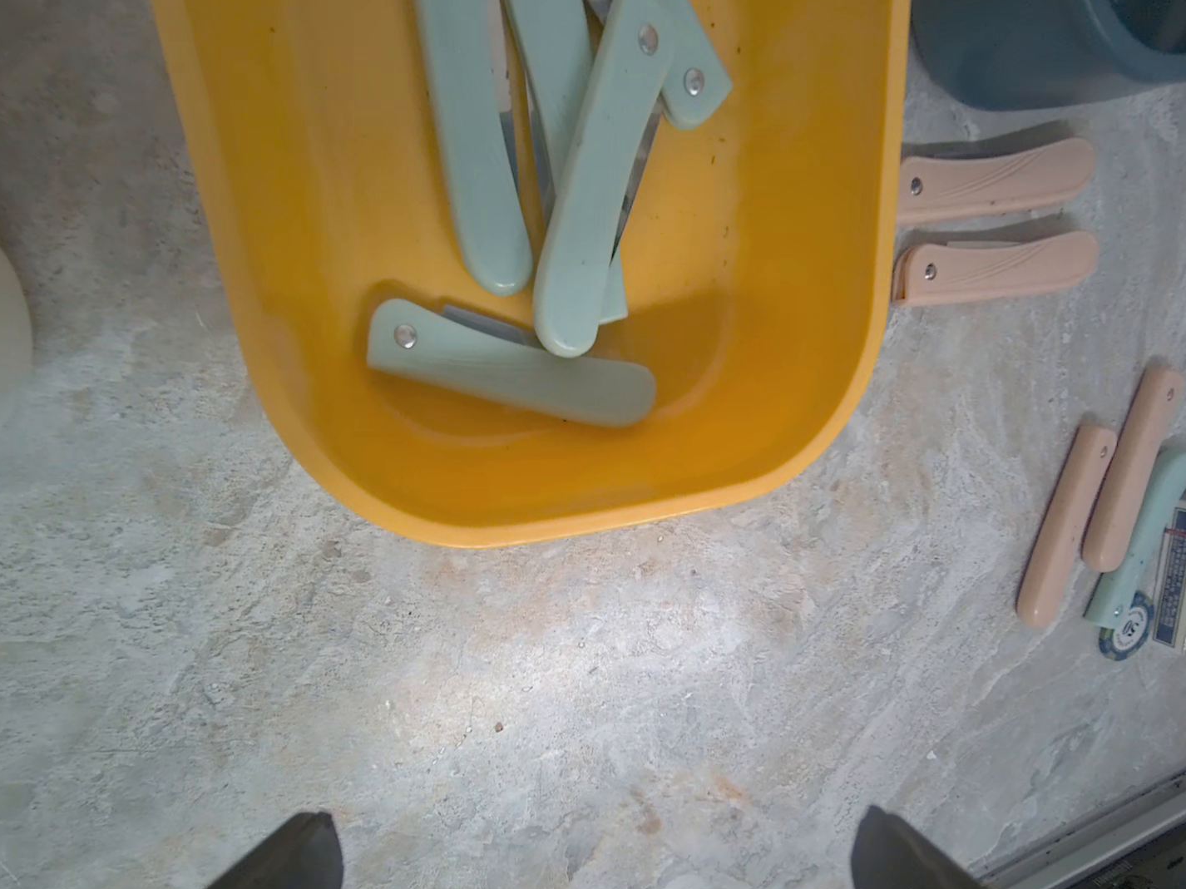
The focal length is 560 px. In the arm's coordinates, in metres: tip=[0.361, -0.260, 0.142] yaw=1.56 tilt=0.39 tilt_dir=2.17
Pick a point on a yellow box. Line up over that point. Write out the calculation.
Yellow box: at (756, 251)
Where the gripper would land: (495, 572)
Error right in the picture ≈ 0.094 m
Error up in the picture ≈ 0.107 m
Picture right, in the arm's axes = (cos(yaw), sin(yaw)) = (cos(1.56), sin(1.56)) = (0.011, 1.000)
Picture up, in the arm's axes = (-sin(yaw), cos(yaw)) = (-1.000, 0.011)
Move = error right × picture right + error up × picture up = 0.094 × (0.011, 1.000) + 0.107 × (-1.000, 0.011) = (-0.106, 0.095) m
Goal = tip + move = (0.361, -0.260) + (-0.106, 0.095) = (0.255, -0.165) m
Distance to move = √((-0.106)² + 0.095²) = 0.142 m
Already lined up (within 0.02 m)? 0.142 ≥ 0.02, so no
